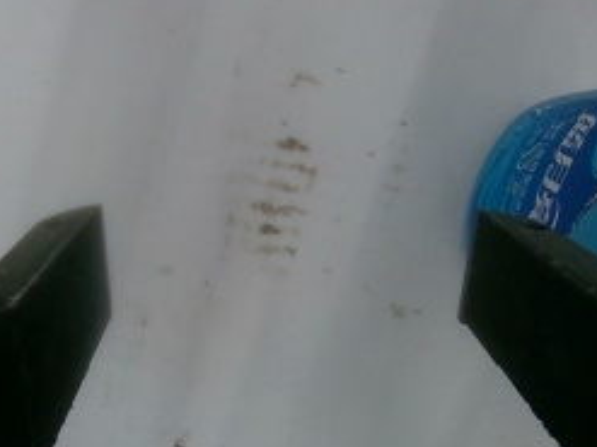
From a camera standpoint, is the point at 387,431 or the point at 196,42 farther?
the point at 387,431

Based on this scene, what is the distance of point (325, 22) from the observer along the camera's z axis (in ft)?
0.866

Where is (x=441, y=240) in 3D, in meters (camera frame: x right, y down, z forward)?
(0.072, 0.009, 0.280)

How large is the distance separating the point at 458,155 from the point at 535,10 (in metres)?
0.077

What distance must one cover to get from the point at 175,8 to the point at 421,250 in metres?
0.177

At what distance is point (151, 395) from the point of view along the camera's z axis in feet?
0.942

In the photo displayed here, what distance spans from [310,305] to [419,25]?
152 mm

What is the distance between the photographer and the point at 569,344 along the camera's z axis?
0.271 ft

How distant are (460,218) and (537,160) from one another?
66mm

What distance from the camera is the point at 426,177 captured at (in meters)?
0.275

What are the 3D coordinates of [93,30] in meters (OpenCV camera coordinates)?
(-0.107, -0.101, 0.261)

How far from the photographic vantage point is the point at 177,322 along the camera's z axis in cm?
28.2

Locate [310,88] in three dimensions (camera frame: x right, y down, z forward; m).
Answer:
(0.005, -0.068, 0.268)

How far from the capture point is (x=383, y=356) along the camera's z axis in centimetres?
28.7

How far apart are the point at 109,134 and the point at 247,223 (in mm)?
87

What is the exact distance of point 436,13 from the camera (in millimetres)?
265

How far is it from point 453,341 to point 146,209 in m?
0.177

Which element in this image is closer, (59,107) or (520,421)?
(59,107)

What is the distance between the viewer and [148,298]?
28.0 centimetres

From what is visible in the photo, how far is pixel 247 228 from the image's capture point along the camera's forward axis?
0.907 ft
